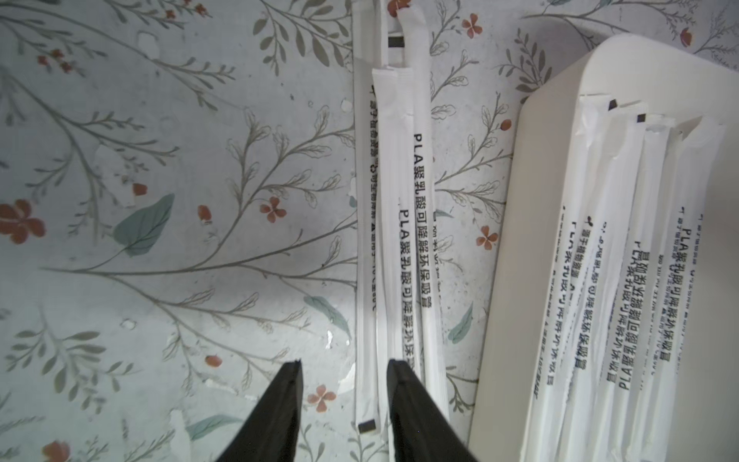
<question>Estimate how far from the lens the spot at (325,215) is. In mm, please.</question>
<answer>~134 millimeters.</answer>
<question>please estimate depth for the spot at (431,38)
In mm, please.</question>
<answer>~135 millimeters.</answer>
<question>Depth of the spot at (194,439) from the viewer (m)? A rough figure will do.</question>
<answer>~0.13 meters.</answer>
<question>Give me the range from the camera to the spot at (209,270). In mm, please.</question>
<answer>~126 millimeters.</answer>
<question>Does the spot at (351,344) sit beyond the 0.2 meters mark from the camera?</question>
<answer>Nope.</answer>
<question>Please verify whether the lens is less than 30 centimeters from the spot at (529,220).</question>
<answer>Yep.</answer>
